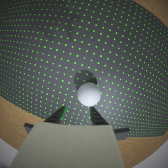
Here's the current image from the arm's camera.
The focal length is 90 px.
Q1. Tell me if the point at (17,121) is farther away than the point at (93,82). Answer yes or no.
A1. Yes

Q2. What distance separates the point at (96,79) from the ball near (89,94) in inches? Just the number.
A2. 2.8

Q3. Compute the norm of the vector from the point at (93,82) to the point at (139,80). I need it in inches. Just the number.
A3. 6.6

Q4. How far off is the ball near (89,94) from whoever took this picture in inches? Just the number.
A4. 8.2

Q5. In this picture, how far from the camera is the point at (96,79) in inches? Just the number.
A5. 10.3

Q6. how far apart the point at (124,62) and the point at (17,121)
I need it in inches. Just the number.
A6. 97.3

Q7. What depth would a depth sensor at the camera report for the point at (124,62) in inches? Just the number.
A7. 9.5

